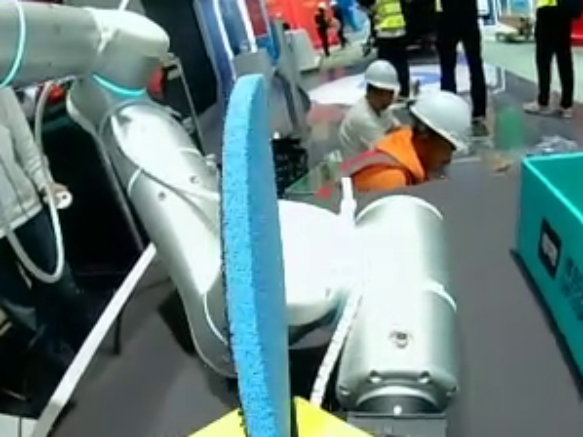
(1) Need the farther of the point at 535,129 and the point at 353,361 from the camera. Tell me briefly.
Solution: The point at 535,129 sits farther back.
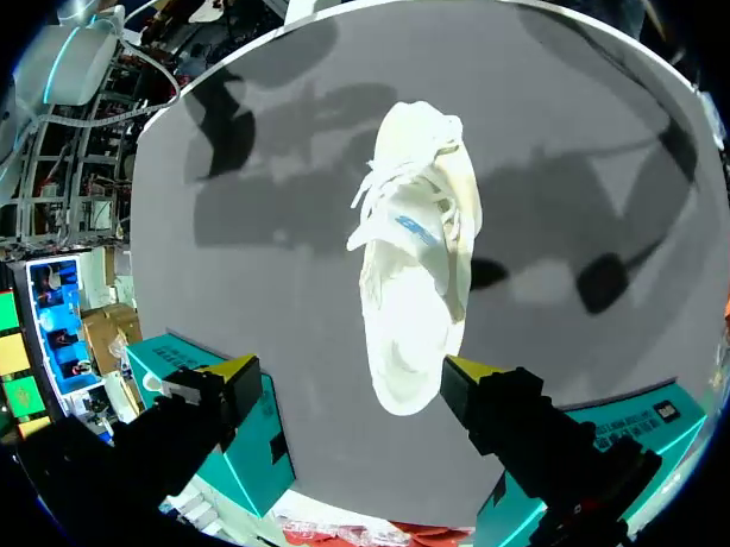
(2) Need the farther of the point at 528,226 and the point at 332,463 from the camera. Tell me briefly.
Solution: The point at 332,463 sits farther back.
